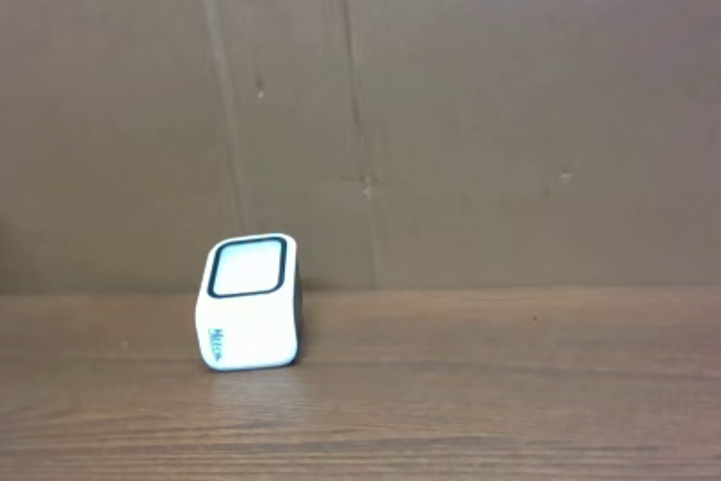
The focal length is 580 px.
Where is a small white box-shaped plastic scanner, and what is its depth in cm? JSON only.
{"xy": [250, 284], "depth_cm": 52.9}
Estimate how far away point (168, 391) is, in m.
0.513
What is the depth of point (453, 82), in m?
0.537
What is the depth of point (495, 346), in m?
0.501
